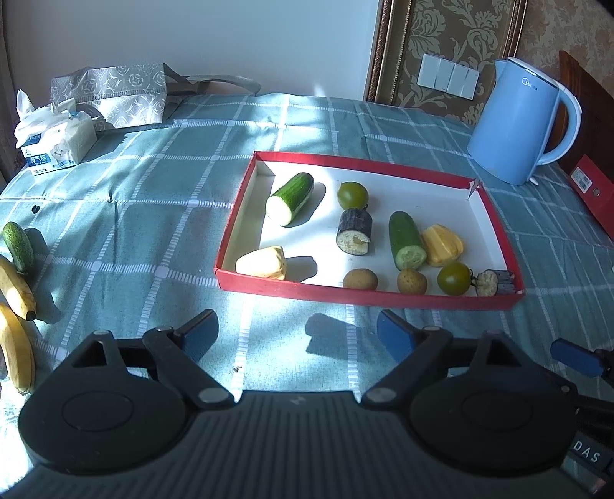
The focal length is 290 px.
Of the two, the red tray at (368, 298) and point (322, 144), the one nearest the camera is the red tray at (368, 298).
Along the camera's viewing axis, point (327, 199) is 13.3 inches out.
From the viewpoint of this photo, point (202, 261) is 10.7 inches away.
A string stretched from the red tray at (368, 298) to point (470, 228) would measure 8.0 inches.
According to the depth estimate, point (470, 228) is 12.9 inches from the camera.
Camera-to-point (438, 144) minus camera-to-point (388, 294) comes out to 10.0 inches.
